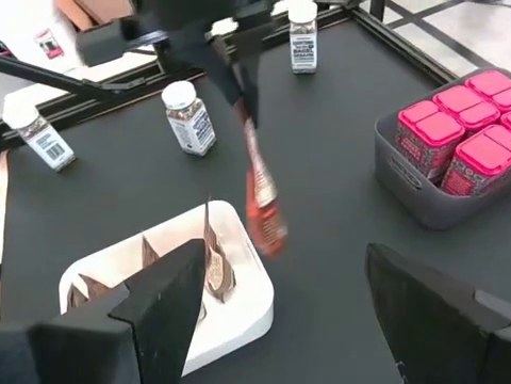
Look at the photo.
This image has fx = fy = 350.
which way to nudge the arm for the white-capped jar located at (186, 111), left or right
left

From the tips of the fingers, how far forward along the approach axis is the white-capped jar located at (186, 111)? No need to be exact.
38 cm

